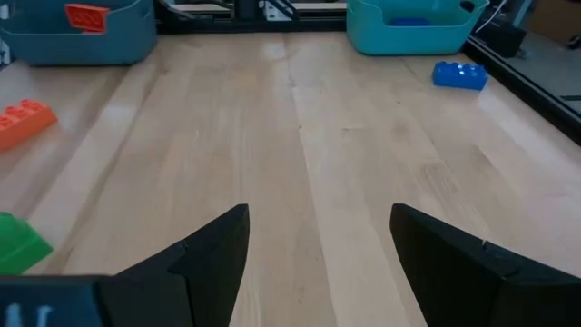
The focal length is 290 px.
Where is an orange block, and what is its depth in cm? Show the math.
Position in the image: (24, 119)
Opposite edges: (12, 106), (30, 137)
Span in pixels = √((30 − 12)² + (137 − 106)²) = 36 px
Physical span ≈ 3.6 cm
Distance from the camera = focal length × physical span ÷ span in pixels = 290 × 3.6 ÷ 36 = 29.0 cm
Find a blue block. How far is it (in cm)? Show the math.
Position in the image: (455, 75)
Opposite edges: (433, 72), (486, 78)
Span in pixels = √((486 − 433)² + (78 − 72)²) = 53 px
Physical span ≈ 6.6 cm
Distance from the camera = focal length × physical span ÷ span in pixels = 290 × 6.6 ÷ 53 = 36.1 cm
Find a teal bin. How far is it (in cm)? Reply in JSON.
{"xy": [378, 39], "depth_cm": 43.8}
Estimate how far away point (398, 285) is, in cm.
19.6
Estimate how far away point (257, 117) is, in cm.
33.7
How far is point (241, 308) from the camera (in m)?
0.184
